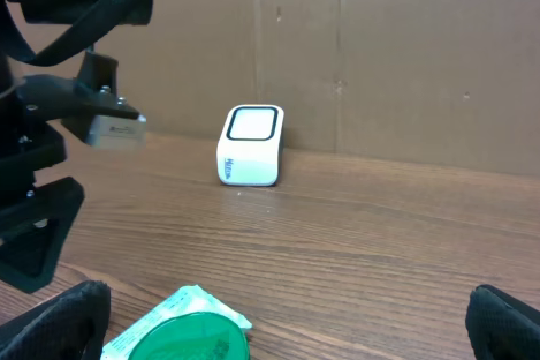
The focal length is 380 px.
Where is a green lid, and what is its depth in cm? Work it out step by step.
Location: (195, 344)
Edges: (138, 343), (246, 343)
Size in pixels = 246 - 138 = 108 px
Real size ≈ 6.2 cm
Distance = focal length · real size / size in pixels = 380 · 6.2 / 108 = 21.8 cm
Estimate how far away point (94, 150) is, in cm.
69.8
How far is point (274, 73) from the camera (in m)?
0.642
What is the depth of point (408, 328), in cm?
31.4
